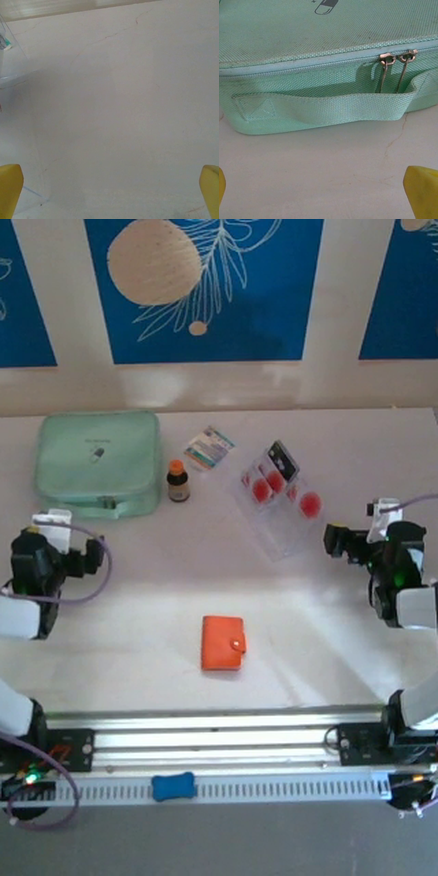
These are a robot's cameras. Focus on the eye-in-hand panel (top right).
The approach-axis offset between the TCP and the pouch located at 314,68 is 58 mm.
